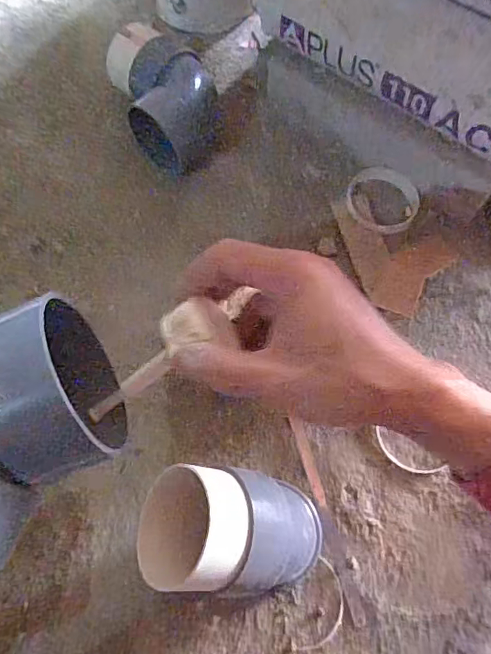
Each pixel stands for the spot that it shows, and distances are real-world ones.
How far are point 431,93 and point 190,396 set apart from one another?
1.431 ft

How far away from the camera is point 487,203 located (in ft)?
2.144

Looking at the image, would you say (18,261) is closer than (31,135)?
Yes

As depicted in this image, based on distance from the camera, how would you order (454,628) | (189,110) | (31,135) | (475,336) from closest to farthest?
(454,628) → (475,336) → (189,110) → (31,135)

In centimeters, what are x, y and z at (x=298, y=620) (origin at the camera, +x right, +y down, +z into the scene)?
(4.9, 27.3, 47.7)

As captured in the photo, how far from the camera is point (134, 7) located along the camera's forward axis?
87.5cm

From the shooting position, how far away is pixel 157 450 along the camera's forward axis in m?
0.541

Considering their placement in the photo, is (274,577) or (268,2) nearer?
(274,577)

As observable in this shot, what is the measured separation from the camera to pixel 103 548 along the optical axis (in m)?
0.504

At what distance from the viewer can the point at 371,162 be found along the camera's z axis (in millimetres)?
662

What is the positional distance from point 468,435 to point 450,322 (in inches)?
15.99

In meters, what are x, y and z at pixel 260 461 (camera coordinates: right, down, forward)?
(0.016, 0.140, 0.536)

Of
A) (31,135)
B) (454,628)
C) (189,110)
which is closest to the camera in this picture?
(454,628)

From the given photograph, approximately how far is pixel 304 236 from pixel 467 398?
1.463 feet

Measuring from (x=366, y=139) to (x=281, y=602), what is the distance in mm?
539

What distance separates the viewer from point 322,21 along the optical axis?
0.614m

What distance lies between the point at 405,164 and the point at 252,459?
1.334ft

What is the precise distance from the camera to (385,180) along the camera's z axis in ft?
2.177

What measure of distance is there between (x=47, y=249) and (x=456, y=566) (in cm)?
58.2

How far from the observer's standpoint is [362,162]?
66.9cm

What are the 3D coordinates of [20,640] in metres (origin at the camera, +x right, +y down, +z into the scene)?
(-0.209, 0.291, 0.478)

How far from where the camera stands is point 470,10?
0.522m

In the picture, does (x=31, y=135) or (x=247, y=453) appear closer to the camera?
(x=247, y=453)
